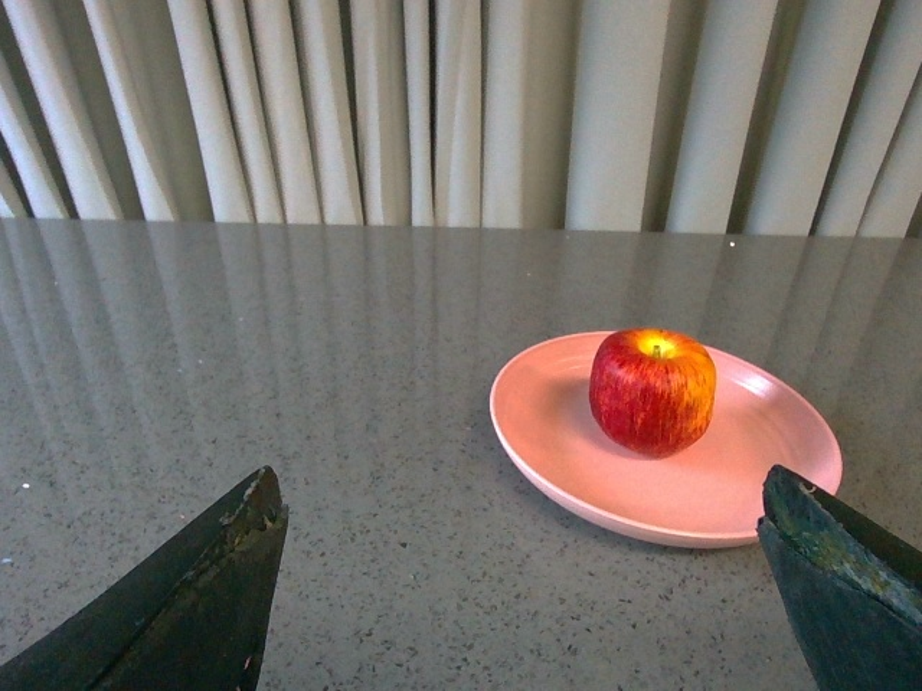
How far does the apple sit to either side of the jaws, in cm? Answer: Just about 9.2cm right.
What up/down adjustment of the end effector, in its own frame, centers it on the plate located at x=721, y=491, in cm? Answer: You'd move 15.3cm down.
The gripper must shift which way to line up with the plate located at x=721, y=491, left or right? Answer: It's right for the plate.
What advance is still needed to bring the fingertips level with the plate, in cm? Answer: It's 15.6cm.
